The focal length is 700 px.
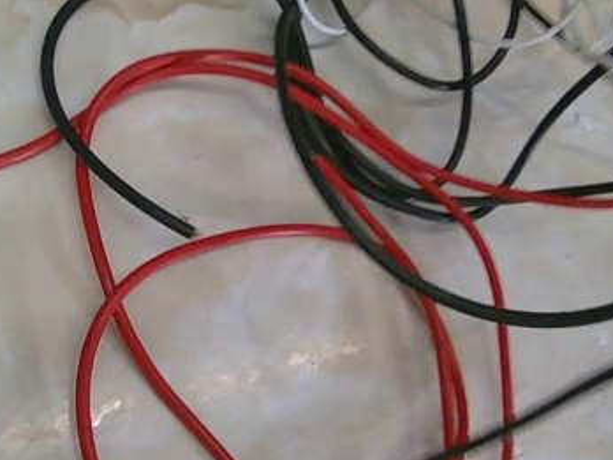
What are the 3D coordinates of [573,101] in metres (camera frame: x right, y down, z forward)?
(0.092, -0.044, 0.255)

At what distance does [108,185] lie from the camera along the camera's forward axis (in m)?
0.164

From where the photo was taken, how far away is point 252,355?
0.173 meters

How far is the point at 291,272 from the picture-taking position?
0.185m

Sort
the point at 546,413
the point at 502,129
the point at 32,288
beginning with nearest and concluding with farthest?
1. the point at 32,288
2. the point at 546,413
3. the point at 502,129

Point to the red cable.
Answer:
(80, 404)

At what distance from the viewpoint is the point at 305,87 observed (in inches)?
7.73

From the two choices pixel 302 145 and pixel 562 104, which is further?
pixel 562 104

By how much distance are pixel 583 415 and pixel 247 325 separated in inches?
4.54

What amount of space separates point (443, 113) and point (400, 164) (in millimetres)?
40

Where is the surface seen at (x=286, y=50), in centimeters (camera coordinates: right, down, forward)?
(-0.6, -4.9, 19.5)

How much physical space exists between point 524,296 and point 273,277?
0.284 ft

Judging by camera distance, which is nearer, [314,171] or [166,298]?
[166,298]

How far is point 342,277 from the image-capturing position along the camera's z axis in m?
0.193

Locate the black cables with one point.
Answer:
(559,321)

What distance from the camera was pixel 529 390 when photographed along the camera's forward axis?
213mm

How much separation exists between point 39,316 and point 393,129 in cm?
12.0

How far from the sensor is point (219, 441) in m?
0.162

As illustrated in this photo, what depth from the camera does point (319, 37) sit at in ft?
0.703
